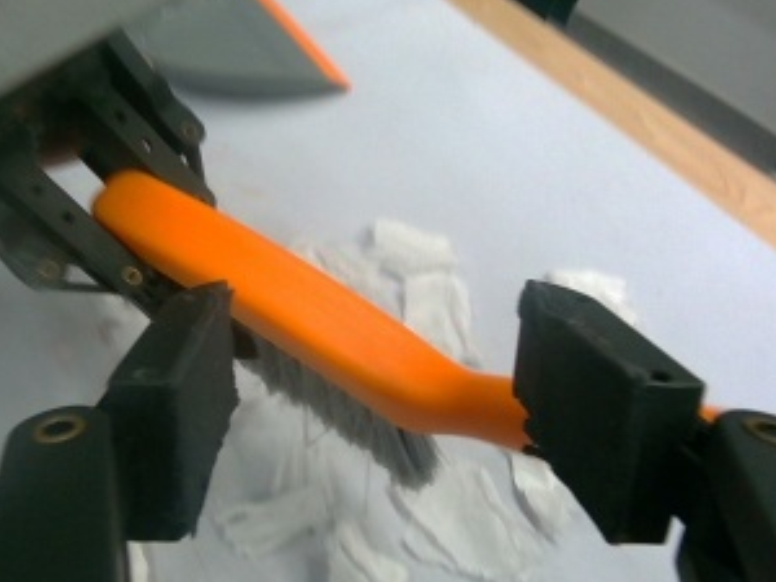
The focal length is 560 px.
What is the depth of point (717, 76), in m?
1.453
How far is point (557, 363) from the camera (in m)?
0.087
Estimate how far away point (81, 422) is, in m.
0.068
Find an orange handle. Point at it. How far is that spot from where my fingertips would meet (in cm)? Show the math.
Where the fingertips would meet: at (369, 324), depth ~ 11.2 cm
Orange handle: at (301, 311), depth ~ 13.4 cm
Forward = object depth - fingertip depth = 13.4 - 11.2 = 2.2 cm
Right of the fingertips ~ -1.4 cm
Down from the fingertips ~ -0.2 cm
Straight-line distance = sqrt(forward**2 + right**2 + down**2) = sqrt(2.2**2 + (-1.4)**2 + (-0.2)**2) = 2.6 cm
